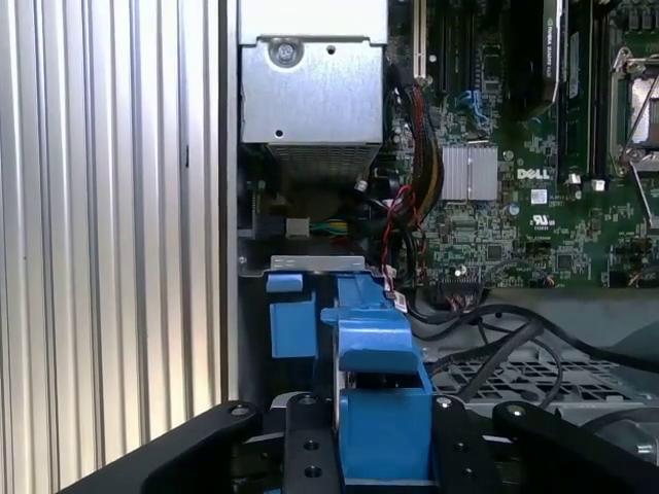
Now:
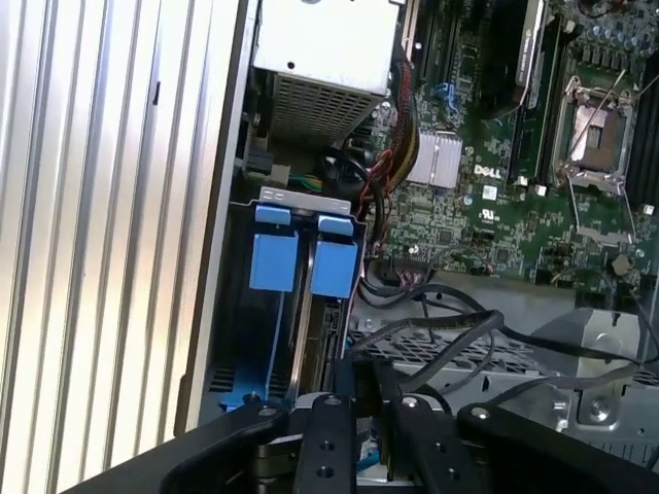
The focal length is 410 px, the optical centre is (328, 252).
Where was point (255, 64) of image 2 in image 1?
[244, 140]
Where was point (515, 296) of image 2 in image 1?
[588, 304]
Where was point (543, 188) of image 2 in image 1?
[601, 182]
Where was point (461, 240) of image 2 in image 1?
[514, 252]
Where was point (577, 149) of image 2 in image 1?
[638, 130]
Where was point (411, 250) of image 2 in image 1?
[458, 272]
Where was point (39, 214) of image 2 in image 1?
[101, 288]
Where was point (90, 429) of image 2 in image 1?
hidden
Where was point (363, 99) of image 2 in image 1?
[361, 148]
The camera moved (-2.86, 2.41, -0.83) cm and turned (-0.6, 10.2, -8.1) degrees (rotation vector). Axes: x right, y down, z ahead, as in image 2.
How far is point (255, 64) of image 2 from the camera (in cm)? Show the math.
In image 1: (244, 140)
Lens distortion: small
With the camera's turn undone = (244, 140) rotated by (0.6, -10.2, 8.1) degrees = (182, 113)
Shift in x = 182 - 255 = -73 px
Pixels from centre = 182 - 328 = -146 px
Depth = (focal length * move right - pixels from centre * move ahead) / shift = (410 * (-2.86) - (-146) * (-0.83)) / (-73) = (-1172.6 - 121.18) / (-73) = -1293.78 / (-73) = 17.7 cm
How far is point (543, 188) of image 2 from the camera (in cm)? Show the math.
In image 1: (601, 182)
Lens distortion: small
With the camera's turn undone = (601, 182) rotated by (0.6, -10.2, 8.1) degrees = (513, 215)
Shift in x = 513 - 543 = -30 px
Pixels from centre = 513 - 328 = 185 px
Depth = (focal length * move right - pixels from centre * move ahead) / shift = (410 * (-2.86) - 185 * (-0.83)) / (-30) = (-1172.6 - (-153.55)) / (-30) = -1019.05 / (-30) = 34.0 cm
